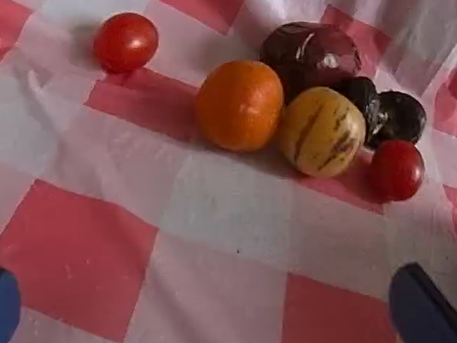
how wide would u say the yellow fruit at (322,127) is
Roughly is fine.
0.04 meters.
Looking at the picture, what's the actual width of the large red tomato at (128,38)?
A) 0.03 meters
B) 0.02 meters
A)
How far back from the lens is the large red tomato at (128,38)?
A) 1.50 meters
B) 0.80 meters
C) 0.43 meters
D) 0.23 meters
D)
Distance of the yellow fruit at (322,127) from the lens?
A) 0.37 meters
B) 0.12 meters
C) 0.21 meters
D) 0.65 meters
C)
